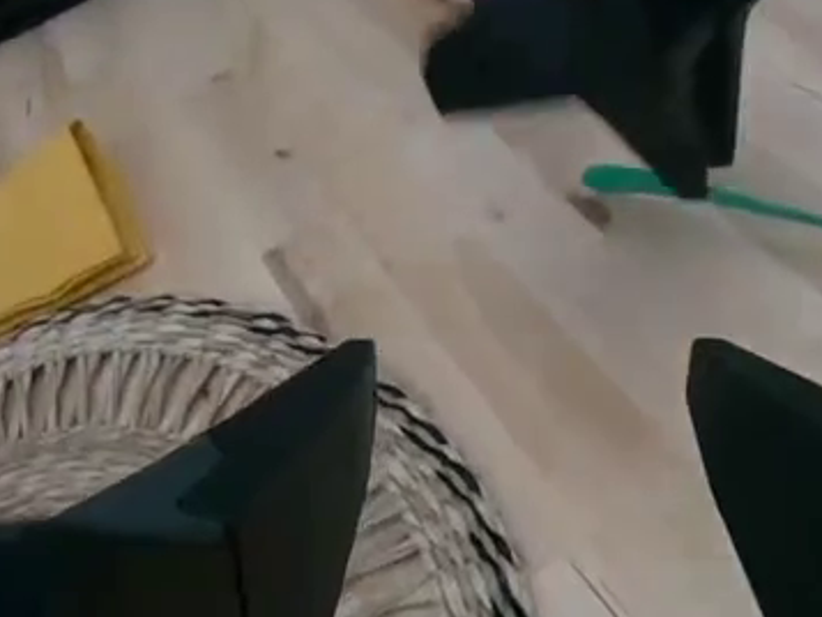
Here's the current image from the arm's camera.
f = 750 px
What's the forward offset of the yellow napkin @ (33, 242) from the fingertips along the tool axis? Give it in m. 0.265 m
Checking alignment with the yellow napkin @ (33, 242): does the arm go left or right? Left
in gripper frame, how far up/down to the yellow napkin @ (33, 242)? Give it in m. Down: 0.083 m
